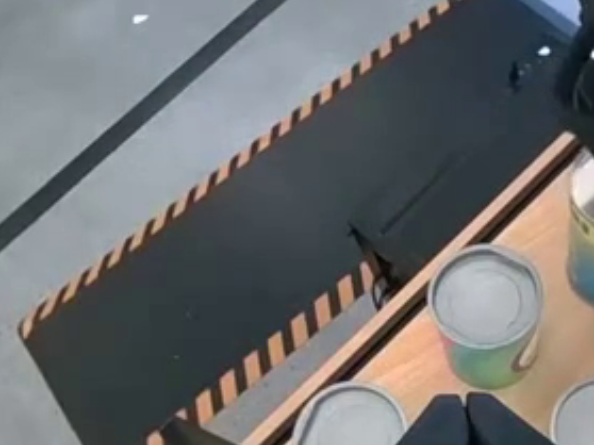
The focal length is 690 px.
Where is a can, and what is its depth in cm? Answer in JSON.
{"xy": [484, 297], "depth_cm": 39.9}
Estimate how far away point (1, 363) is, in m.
1.595
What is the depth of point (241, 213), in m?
1.611
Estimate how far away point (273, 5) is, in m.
1.907
